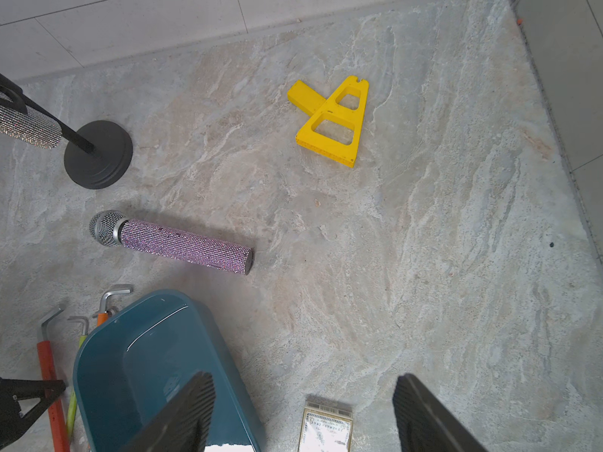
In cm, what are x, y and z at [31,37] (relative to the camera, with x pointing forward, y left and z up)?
(48.1, 48.5, 31.7)

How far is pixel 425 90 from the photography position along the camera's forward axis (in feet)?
1.34

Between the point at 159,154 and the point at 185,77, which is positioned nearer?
the point at 159,154

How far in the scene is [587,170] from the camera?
1.168 ft

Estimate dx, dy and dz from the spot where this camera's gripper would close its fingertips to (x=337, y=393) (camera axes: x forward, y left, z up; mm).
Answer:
(232, -46, -151)

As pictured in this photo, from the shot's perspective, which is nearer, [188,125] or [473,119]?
[473,119]

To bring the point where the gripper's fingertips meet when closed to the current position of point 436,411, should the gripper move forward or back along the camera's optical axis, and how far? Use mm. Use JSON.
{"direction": "back", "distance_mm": 23}

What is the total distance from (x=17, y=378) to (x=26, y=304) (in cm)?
10.5

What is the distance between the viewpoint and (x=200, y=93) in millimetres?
490

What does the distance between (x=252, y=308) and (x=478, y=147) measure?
15.68 inches

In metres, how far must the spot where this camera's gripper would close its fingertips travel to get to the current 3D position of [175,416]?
0.04

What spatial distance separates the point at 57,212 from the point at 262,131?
1.283 ft

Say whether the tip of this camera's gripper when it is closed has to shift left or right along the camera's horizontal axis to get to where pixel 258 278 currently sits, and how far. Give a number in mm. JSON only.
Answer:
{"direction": "left", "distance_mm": 67}

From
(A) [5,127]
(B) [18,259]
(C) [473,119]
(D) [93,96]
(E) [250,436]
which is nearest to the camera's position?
(E) [250,436]

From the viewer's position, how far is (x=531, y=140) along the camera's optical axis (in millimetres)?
363

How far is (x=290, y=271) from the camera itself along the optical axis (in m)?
0.38

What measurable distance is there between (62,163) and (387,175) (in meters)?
0.59

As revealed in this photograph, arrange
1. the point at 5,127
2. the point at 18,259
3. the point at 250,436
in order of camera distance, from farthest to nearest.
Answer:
the point at 18,259 > the point at 5,127 > the point at 250,436

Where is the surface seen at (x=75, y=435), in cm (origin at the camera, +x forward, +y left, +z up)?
(34.7, 31.8, -27.5)

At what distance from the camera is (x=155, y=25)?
1.577ft

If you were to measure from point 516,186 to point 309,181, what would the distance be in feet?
0.96

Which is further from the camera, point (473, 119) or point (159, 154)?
point (159, 154)

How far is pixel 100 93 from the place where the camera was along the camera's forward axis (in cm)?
52.6

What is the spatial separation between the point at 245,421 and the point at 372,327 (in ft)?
0.61

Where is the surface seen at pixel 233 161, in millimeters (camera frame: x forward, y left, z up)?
(441, 117, 103)

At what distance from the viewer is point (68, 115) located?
0.52 metres

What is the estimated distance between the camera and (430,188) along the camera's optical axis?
1.220 ft
